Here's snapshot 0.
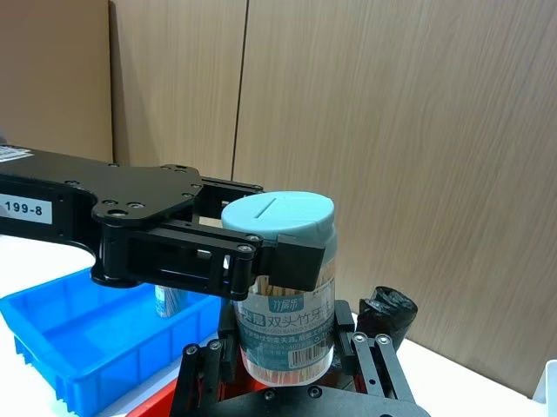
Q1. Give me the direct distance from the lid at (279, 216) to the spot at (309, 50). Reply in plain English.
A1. Around 0.49 m, point to point.

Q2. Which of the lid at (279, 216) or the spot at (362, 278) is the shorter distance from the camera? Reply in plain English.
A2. Should be the lid at (279, 216).

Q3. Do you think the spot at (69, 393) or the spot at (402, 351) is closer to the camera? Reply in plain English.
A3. Looks like the spot at (69, 393).

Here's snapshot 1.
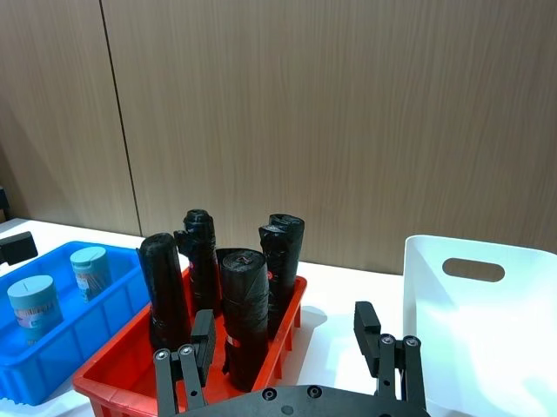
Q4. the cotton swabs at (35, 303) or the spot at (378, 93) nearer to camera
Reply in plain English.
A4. The cotton swabs at (35, 303) is the nearer one.

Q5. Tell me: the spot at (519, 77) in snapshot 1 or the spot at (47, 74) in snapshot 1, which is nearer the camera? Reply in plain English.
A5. The spot at (519, 77) in snapshot 1, by the look of it.

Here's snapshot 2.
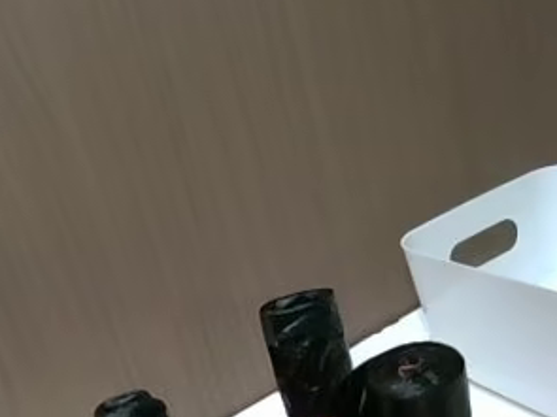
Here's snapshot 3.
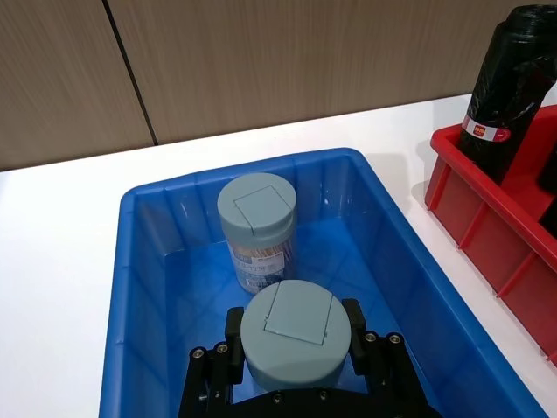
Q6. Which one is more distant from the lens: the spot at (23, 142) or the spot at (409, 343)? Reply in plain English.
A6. The spot at (23, 142) is farther.

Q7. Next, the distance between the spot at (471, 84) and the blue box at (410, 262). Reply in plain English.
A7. That's roughly 0.37 m.

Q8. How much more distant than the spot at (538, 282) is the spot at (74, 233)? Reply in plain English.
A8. Roughly 0.10 m.

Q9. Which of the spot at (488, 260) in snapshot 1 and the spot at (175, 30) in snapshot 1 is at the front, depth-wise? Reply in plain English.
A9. The closer one is the spot at (488, 260) in snapshot 1.

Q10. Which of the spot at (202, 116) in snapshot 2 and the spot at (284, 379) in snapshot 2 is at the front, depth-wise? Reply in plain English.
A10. The spot at (284, 379) in snapshot 2 is in front.

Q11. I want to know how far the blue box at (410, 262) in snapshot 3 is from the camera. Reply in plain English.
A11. Estimated at 0.20 m.

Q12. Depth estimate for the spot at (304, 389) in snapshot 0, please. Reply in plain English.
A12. Close to 0.11 m.

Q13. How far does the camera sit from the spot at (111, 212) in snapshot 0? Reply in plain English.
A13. It's 0.11 m away.

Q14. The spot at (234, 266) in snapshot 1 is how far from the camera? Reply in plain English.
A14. The spot at (234, 266) in snapshot 1 sits about 0.33 m away.

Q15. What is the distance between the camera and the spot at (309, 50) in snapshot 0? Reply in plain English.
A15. Approximately 0.54 m.

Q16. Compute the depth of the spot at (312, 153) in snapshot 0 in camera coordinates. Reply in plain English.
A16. Roughly 0.58 m from the viewpoint.

